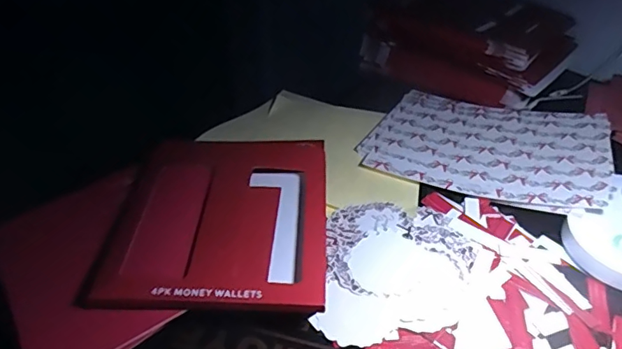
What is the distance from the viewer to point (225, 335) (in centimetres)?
41.8

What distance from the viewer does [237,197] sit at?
0.50 m

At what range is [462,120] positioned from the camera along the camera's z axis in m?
0.66

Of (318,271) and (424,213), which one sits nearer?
(318,271)

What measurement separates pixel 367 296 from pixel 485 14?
60.7cm

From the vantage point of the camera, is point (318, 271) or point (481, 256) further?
point (481, 256)

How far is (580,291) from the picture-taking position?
461 mm

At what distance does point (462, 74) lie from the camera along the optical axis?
35.57 inches

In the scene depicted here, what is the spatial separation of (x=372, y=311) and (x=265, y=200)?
15.5 cm

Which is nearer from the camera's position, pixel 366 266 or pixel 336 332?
pixel 336 332

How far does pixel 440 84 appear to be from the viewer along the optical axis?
91.2 centimetres

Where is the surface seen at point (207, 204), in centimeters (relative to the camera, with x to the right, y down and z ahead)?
(-10.1, 3.0, 48.1)

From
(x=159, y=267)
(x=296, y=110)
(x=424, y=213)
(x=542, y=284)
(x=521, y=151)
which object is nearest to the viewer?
(x=159, y=267)

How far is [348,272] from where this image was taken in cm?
46.2

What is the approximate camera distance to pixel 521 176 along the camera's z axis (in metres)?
0.56

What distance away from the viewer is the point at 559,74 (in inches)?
28.66

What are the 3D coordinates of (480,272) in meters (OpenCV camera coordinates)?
(0.160, 0.093, 0.467)

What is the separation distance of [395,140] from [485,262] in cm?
21.0

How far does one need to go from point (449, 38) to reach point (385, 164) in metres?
0.38

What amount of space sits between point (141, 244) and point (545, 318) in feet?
1.18

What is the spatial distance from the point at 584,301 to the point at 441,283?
13.0 centimetres

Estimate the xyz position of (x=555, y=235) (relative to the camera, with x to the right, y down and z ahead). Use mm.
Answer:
(253, 64, 509)

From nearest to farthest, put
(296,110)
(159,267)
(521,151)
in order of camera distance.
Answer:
1. (159,267)
2. (521,151)
3. (296,110)
